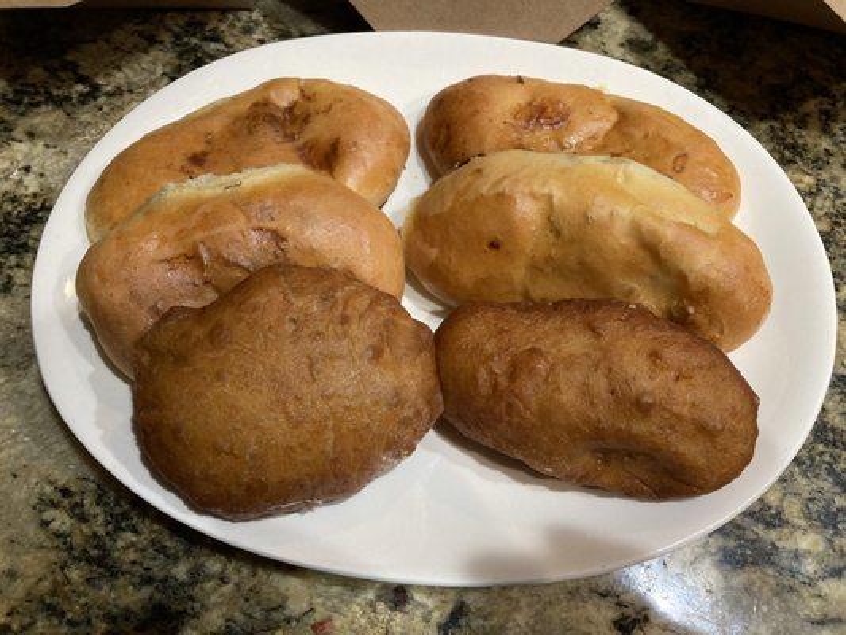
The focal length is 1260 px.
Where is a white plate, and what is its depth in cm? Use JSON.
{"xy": [451, 478], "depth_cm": 48.0}
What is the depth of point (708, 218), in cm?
48.0
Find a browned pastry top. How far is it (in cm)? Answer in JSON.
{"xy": [261, 142], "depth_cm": 52.9}
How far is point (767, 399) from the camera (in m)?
0.49
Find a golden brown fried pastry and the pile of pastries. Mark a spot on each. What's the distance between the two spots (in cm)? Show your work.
Golden brown fried pastry: pixel (588, 240), depth ≈ 47.7 cm
Pile of pastries: pixel (491, 237), depth ≈ 49.2 cm
Difference across the image ≈ 3.6 cm
Depth difference = 49.2 − 47.7 = 1.5 cm
Straight-line distance = √(difference across the image² + depth difference²) = √(3.6² + 1.5²) = 3.9 cm
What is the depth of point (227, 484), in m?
0.45
